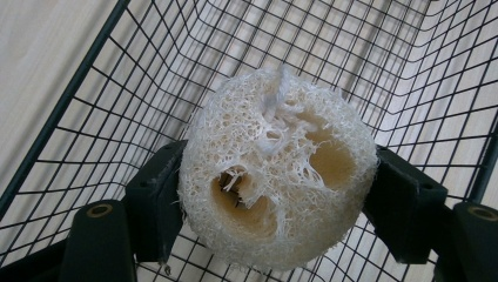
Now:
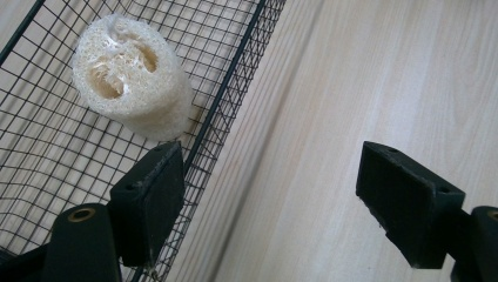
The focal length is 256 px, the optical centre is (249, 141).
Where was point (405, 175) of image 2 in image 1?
on the gripper
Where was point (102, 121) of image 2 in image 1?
hidden
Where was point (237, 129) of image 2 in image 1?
hidden
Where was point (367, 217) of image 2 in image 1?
out of view
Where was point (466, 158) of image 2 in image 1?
out of view
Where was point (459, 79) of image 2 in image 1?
out of view
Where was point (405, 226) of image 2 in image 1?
on the gripper
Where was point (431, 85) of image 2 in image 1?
out of view
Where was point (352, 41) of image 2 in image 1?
out of view
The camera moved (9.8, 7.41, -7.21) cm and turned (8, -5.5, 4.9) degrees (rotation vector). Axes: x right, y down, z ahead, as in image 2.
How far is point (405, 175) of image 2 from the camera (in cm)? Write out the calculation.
In image 1: it moves with the camera, so can't triangulate
Depth by eye ~ 7.4 cm
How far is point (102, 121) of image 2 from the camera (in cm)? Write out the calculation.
In image 1: hidden, so can't triangulate
Depth by eye ~ 23.1 cm
